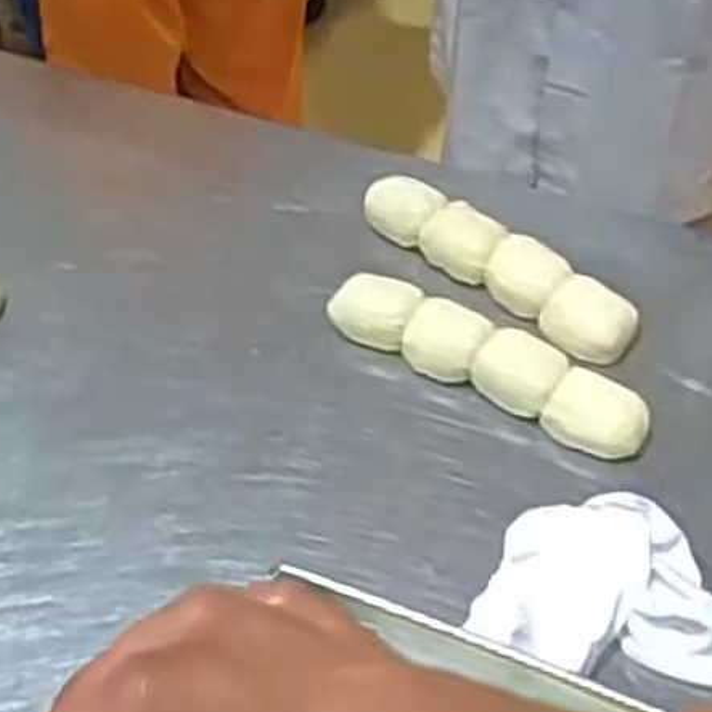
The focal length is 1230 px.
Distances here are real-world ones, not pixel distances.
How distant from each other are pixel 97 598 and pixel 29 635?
0.117ft

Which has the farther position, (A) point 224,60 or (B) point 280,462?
(A) point 224,60

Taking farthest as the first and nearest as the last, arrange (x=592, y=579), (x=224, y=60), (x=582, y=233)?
(x=224, y=60) → (x=582, y=233) → (x=592, y=579)

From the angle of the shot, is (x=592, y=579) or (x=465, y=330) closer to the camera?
(x=592, y=579)

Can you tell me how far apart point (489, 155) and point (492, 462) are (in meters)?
0.757

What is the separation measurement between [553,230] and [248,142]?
0.727 feet

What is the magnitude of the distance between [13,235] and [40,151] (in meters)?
0.082

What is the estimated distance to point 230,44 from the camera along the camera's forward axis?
164.0 centimetres

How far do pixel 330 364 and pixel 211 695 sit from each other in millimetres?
505

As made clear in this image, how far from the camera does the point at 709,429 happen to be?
0.689 meters

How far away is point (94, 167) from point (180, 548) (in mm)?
324

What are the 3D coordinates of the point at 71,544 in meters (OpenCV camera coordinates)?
(-0.146, 0.097, 0.647)

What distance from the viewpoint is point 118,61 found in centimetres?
150.1

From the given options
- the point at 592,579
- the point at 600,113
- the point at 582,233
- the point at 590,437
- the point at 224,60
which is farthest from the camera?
the point at 224,60

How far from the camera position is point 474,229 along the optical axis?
760mm

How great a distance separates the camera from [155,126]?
87.0 centimetres

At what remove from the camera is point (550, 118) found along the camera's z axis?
129.6 cm

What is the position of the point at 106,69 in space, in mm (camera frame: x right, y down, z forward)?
(-301, -348, 1521)

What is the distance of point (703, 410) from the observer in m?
0.699

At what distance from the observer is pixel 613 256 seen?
767mm

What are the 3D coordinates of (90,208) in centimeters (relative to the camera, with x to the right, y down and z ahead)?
(-17.6, -9.8, 83.4)

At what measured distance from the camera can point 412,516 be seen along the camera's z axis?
2.138 ft
